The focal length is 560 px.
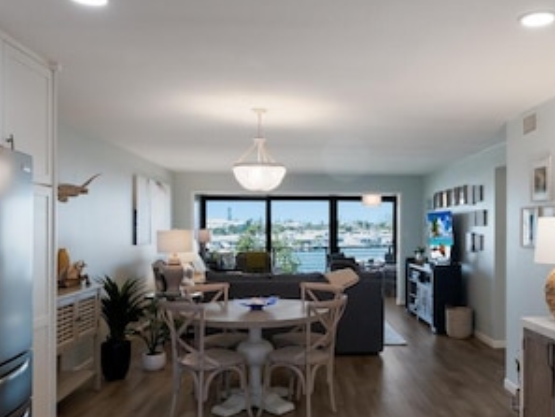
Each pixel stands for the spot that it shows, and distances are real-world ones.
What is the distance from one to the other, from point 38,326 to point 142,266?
15.7ft

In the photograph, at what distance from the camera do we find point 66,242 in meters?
5.48

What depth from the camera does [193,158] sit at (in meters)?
8.08

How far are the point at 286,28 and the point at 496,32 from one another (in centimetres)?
103

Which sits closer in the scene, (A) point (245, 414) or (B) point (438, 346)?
(A) point (245, 414)

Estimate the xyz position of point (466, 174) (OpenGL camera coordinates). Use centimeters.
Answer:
(268, 47, -762)

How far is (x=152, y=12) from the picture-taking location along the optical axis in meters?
2.73

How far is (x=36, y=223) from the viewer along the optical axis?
11.1 ft

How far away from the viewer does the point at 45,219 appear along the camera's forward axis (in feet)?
11.5

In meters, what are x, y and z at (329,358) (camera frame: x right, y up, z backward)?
(0.43, -1.17, -4.34)

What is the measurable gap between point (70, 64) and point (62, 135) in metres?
1.99

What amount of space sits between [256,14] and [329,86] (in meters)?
1.28

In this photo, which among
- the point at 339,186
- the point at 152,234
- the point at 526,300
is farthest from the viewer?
the point at 339,186

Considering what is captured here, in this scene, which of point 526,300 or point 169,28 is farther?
point 526,300

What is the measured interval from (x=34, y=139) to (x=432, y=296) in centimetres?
570

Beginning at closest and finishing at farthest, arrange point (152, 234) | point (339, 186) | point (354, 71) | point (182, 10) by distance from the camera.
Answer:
point (182, 10)
point (354, 71)
point (152, 234)
point (339, 186)

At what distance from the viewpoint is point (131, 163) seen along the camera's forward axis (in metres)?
7.73

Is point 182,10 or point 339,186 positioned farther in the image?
point 339,186

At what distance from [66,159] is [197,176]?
15.6 ft

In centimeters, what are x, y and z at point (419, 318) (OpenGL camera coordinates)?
(228, -176, -860)

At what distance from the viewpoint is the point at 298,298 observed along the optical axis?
234 inches

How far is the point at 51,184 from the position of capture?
3630 millimetres

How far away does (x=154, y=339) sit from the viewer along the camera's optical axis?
6.07 meters
